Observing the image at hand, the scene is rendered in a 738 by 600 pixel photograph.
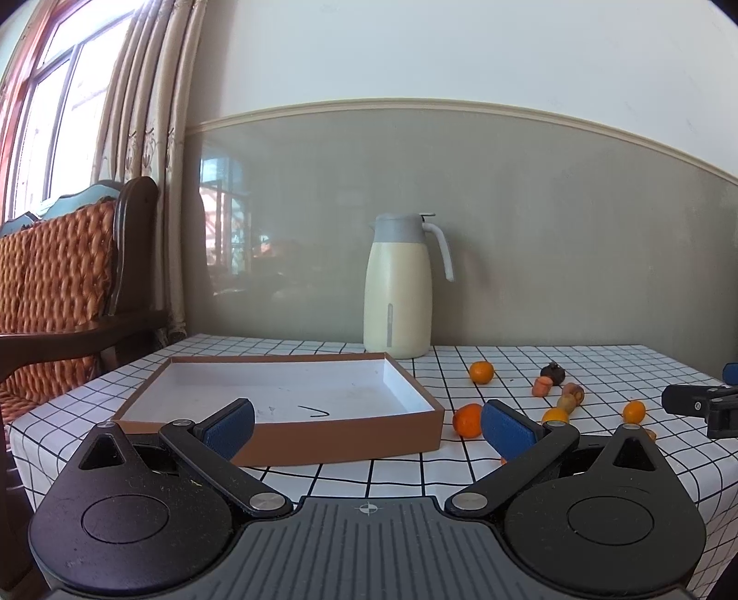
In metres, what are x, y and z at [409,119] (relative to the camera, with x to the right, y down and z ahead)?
(0.097, -0.464, 0.704)

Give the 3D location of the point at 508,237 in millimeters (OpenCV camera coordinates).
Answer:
(321, -186, 725)

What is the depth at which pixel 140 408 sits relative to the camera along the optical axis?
1.055ft

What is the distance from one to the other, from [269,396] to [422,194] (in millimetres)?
539

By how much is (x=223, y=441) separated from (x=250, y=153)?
2.715 ft

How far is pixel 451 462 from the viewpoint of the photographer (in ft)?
1.023

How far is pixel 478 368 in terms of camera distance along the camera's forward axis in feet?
1.680

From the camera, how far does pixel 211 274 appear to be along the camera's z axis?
811mm

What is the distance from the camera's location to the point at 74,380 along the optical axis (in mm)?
584

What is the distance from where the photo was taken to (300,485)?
0.895 ft

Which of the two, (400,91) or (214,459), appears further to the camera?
(400,91)

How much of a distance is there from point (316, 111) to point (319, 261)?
37.7 centimetres

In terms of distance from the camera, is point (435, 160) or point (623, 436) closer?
point (623, 436)

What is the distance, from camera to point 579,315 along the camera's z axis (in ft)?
2.403

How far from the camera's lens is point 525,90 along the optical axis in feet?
2.188

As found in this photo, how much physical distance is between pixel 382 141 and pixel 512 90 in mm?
373

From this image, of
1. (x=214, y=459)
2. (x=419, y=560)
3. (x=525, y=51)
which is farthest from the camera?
(x=525, y=51)

